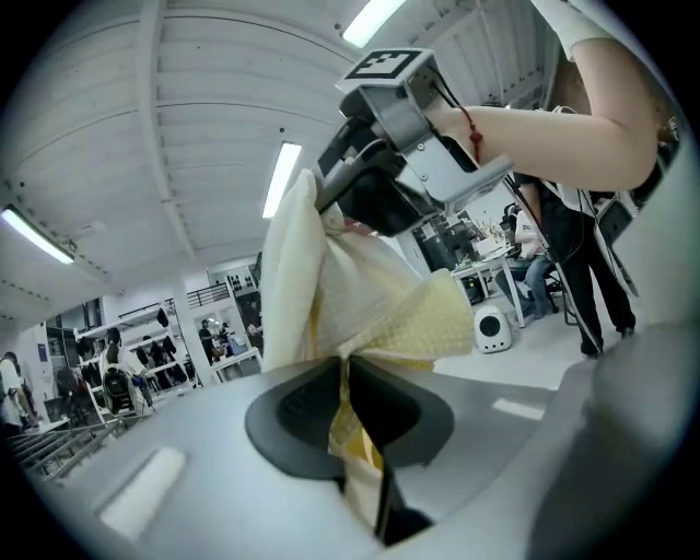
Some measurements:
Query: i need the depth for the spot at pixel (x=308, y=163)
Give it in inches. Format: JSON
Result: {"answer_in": 80.7}
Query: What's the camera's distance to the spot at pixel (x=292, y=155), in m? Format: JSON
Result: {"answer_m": 1.398}
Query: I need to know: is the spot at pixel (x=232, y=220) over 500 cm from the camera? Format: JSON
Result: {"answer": false}
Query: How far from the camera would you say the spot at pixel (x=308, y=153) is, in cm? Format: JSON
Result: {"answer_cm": 187.7}
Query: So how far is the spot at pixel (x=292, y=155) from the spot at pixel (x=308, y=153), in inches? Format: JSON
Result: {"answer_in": 25.3}
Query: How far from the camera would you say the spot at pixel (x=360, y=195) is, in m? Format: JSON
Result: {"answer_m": 0.135}
